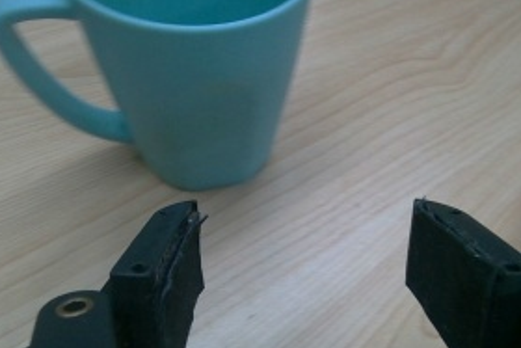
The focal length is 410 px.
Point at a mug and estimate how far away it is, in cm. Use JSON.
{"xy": [194, 43], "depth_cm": 12.2}
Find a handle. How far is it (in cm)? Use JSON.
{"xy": [28, 0], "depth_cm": 13.7}
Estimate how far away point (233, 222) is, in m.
0.200
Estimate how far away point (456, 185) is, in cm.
22.1
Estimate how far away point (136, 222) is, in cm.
19.7
